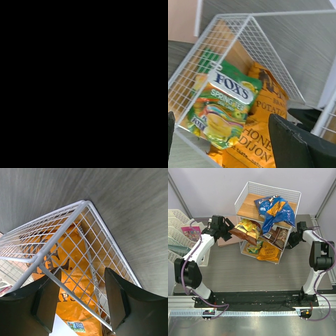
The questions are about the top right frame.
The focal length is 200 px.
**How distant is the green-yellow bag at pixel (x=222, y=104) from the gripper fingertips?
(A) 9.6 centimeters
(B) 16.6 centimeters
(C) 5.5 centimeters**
B

